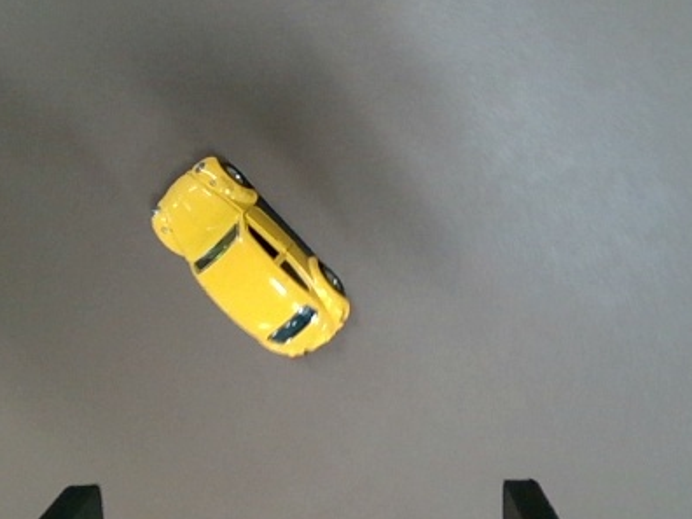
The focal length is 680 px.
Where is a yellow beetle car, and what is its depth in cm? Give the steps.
Location: (250, 262)
Edges: (177, 182), (324, 341)
Size in pixels = √((324 - 177)² + (341 - 182)²) = 217 px
Physical size ≈ 9.7 cm
Depth = focal length · physical size / size in pixels = 680 · 9.7 / 217 = 30.4 cm
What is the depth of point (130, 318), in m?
0.34
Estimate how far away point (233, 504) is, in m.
0.36
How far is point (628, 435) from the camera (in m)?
0.33
